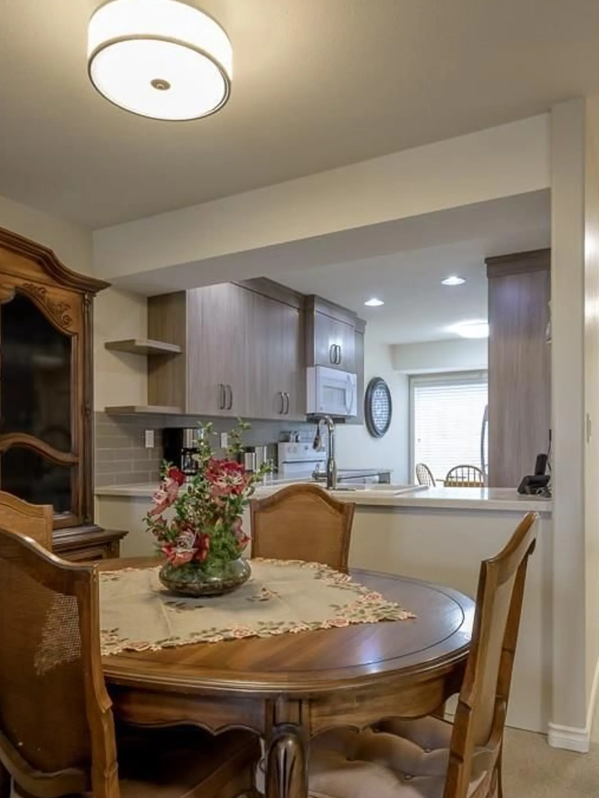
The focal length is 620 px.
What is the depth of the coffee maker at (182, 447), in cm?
405.5
